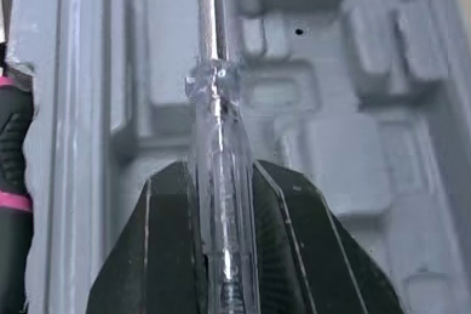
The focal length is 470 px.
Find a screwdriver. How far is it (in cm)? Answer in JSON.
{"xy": [222, 159], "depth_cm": 9.3}
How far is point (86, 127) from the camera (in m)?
0.130
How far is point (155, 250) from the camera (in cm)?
6.7
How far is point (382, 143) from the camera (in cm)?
15.0
